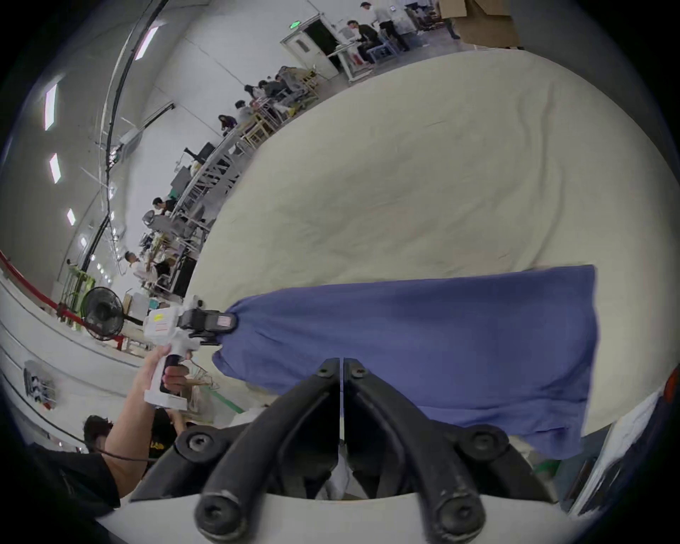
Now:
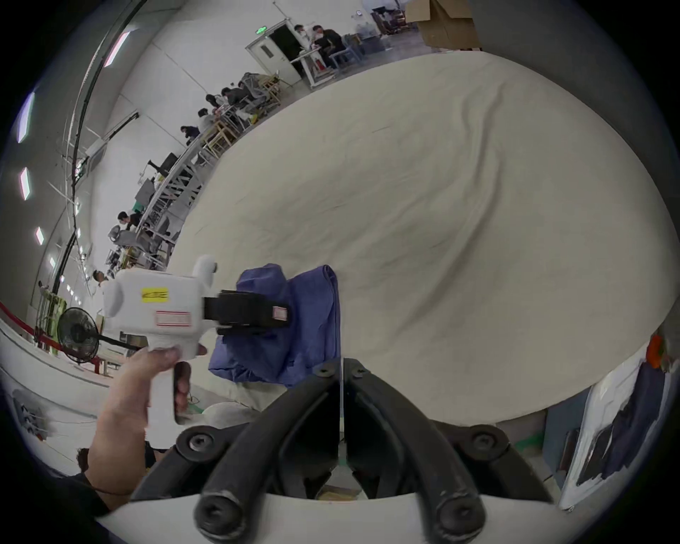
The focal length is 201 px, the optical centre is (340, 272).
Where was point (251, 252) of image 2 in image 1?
[292, 245]
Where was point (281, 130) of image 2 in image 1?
[323, 121]
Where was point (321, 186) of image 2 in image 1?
[372, 179]
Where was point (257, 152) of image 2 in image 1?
[298, 142]
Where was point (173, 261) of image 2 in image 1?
[207, 248]
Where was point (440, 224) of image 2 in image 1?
[507, 231]
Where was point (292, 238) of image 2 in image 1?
[339, 233]
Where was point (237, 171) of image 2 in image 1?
[277, 161]
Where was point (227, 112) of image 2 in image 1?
[264, 104]
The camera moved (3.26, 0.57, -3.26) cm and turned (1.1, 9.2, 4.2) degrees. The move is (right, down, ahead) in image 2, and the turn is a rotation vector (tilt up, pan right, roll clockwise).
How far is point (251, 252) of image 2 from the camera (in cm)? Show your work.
Same point in image 1: (292, 245)
Lens distortion: small
Corrected for the turn = (292, 245) rotated by (-1.1, -9.2, -4.2) degrees = (255, 253)
Disparity in x = 255 - 251 = 4 px, too small to triangulate
Depth ~ 44.0 cm
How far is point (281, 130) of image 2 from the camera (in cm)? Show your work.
Same point in image 1: (323, 121)
Lens distortion: too large to triangulate
Depth ~ 76.2 cm
